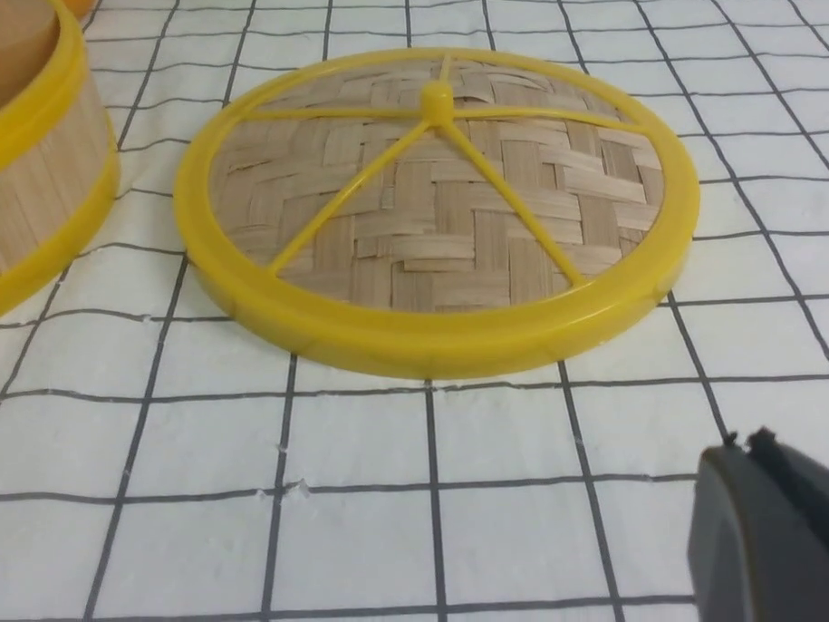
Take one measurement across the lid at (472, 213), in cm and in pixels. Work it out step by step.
Actual span ≈ 21.3 cm
Endpoints: (175, 213), (698, 213)
Span in pixels = 698 - 175 = 523 px
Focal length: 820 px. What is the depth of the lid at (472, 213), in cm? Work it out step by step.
Distance = focal length · actual span / span in pixels = 820 · 21.3 / 523 = 33.4 cm
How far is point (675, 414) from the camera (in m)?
0.281
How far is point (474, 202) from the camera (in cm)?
32.2
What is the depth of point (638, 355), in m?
0.301
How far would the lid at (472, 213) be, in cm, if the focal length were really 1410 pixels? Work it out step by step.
Distance = focal length · actual span / span in pixels = 1410 · 21.3 / 523 = 57.4 cm
